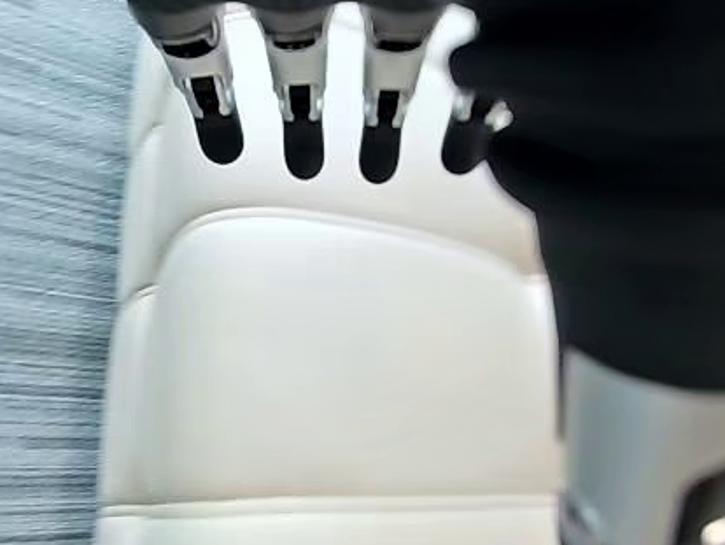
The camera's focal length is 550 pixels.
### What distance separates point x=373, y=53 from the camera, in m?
0.135 m

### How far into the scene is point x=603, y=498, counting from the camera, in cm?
7.7 cm

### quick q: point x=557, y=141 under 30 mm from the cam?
Nope

